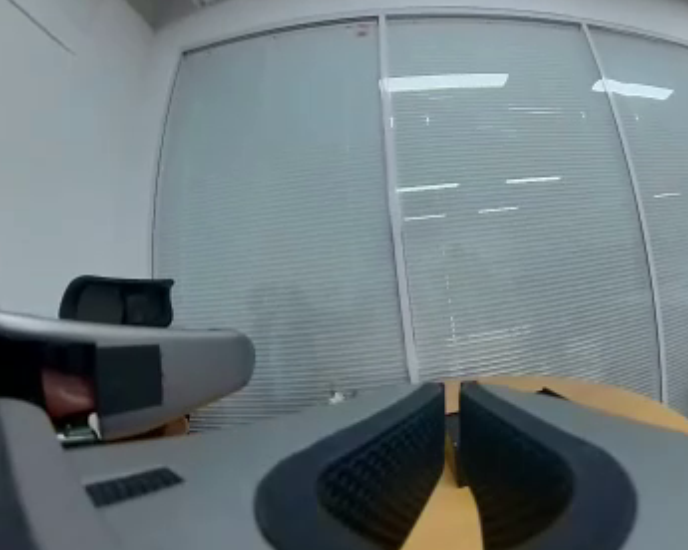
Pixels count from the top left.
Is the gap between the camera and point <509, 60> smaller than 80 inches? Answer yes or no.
Yes
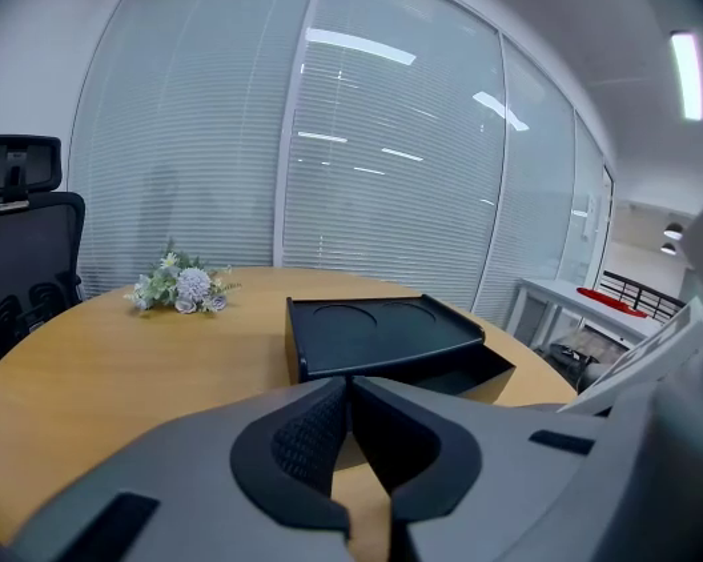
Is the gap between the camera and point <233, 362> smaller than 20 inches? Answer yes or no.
Yes
